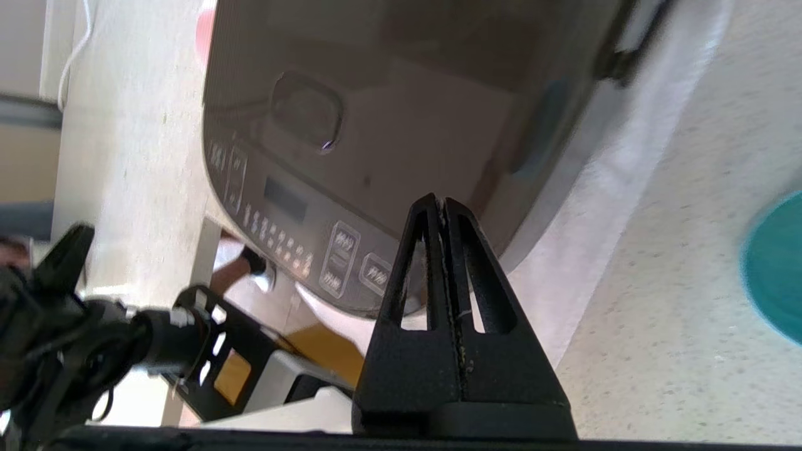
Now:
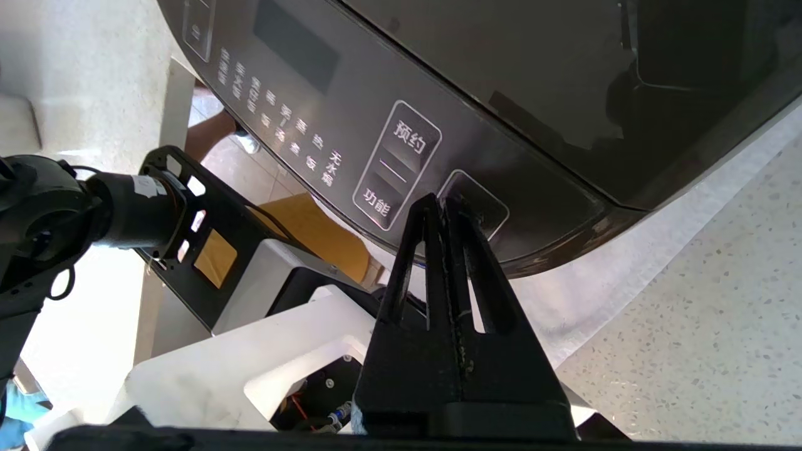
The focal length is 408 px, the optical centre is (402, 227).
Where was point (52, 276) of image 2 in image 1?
[96, 398]
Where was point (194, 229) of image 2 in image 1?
[215, 351]
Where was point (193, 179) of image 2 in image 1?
[216, 308]
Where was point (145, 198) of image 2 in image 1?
[177, 328]
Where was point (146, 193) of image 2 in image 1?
[179, 324]
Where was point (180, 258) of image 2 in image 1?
[202, 379]
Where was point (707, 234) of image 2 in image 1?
[599, 298]
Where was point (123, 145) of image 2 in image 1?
[160, 285]
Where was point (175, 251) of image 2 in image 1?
[197, 372]
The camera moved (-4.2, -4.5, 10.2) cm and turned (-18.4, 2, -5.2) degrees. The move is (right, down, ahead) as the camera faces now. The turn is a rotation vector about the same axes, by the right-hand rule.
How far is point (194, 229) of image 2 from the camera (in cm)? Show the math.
Match in image 1: (215, 351)
Lens distortion: small
With the camera's turn undone = (215, 351) rotated by (18.4, -2, 5.2) degrees = (200, 200)
Parallax in y = 200 - 229 = -29 px
Pixels from centre = 200 - 227 = -27 px
Depth = (focal length * move down - pixels from centre * move ahead) / parallax = (408 * (-4.5) - (-27) * 10.2) / (-29) = (-1836 - (-275.4)) / (-29) = -1560.6 / (-29) = 53.8 cm
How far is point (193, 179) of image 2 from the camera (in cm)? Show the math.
Match in image 1: (216, 308)
Lens distortion: small
With the camera's turn undone = (216, 308) rotated by (18.4, -2, 5.2) degrees = (199, 158)
Parallax in y = 158 - 179 = -21 px
Pixels from centre = 158 - 227 = -69 px
Depth = (focal length * move down - pixels from centre * move ahead) / parallax = (408 * (-4.5) - (-69) * 10.2) / (-21) = (-1836 - (-703.8)) / (-21) = -1132.2 / (-21) = 53.9 cm
